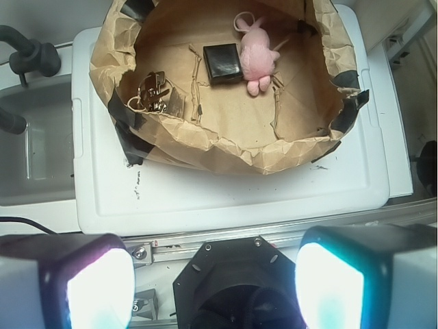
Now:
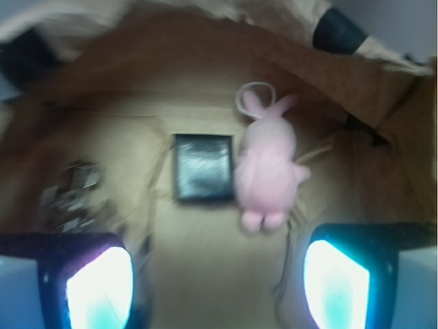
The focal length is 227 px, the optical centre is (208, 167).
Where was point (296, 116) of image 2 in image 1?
[268, 28]
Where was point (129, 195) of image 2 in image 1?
[183, 87]
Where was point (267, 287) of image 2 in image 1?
[268, 122]
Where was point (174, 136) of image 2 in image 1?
[203, 48]
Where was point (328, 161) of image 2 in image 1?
[290, 51]
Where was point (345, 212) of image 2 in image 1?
[305, 77]
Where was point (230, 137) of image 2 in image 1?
[234, 44]
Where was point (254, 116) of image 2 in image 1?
[244, 31]
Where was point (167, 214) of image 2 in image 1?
[206, 93]
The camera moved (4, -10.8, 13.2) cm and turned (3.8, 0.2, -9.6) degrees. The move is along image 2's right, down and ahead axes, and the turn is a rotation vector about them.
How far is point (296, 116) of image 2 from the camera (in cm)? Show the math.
Same point in image 1: (268, 28)
Lens distortion: too large to triangulate
Depth ≈ 15.9 cm
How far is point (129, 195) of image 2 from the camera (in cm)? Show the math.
Same point in image 1: (183, 87)
Lens distortion: small
With the camera's turn undone = (183, 87) rotated by (-3.8, -0.2, 9.6) degrees = (195, 100)
Disparity in y = 100 - 195 = -95 px
Pixels from centre = 100 - 167 = -67 px
Depth = (focal length · move down - pixels from centre · move ahead) / disparity = (227 · (-10.8) - (-67) · 13.2) / (-95) = (-2451.6 - (-884.4)) / (-95) = -1567.2 / (-95) = 16.5 cm
